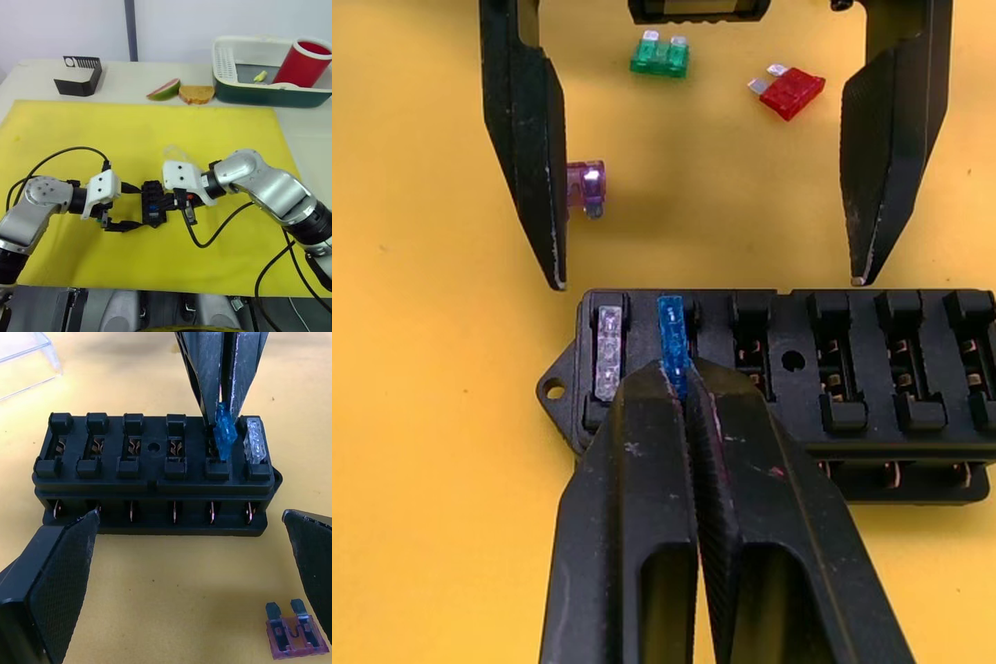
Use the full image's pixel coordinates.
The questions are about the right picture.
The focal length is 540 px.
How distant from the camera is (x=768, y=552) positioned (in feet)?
0.192

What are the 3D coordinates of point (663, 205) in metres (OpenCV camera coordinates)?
(0.000, -0.036, 0.157)

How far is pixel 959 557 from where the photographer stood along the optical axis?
126mm

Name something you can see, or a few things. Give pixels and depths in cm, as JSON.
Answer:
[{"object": "green fuse", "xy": [662, 57], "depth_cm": 17.4}, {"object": "purple fuse", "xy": [586, 184], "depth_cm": 15.1}, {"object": "red fuse", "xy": [791, 93], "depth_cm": 17.1}]

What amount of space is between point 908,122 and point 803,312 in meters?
0.046

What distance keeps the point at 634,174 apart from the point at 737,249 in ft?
0.125

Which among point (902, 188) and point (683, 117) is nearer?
point (902, 188)

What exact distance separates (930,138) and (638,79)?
9.5cm

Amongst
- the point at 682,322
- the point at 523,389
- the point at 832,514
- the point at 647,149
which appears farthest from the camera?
the point at 647,149

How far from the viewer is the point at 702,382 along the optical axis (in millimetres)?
91

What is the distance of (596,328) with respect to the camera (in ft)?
0.374

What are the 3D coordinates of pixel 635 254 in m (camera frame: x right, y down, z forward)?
(-0.008, -0.022, 0.150)

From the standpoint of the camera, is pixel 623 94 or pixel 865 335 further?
pixel 623 94

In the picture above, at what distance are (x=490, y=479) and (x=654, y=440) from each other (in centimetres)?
7.2

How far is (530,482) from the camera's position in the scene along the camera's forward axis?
4.93 inches

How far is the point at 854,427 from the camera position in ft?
0.345

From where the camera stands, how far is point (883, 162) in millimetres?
120

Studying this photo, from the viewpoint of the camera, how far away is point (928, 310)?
11.8 centimetres
